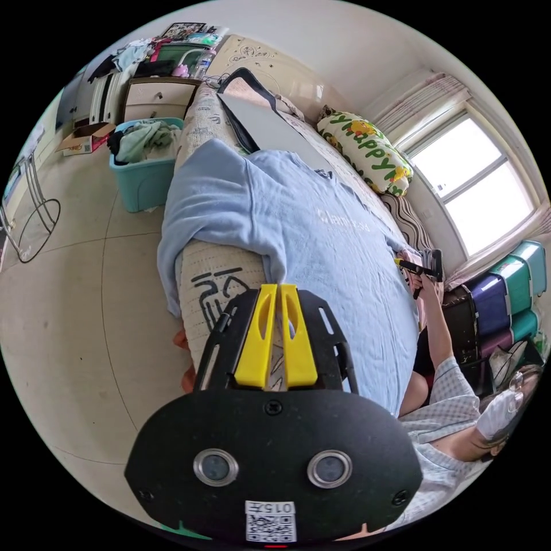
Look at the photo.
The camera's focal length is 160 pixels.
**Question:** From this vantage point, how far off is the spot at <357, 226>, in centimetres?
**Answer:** The camera is 37.8cm from the spot at <357, 226>.

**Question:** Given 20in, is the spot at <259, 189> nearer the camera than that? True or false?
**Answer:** True

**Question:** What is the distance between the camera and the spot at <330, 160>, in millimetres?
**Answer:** Depth: 691mm.

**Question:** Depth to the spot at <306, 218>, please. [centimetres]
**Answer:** It's 25.4cm away.

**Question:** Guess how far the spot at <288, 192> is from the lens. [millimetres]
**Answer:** Looks like 257mm.

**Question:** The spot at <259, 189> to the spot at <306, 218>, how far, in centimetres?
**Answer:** 9.1cm or so.

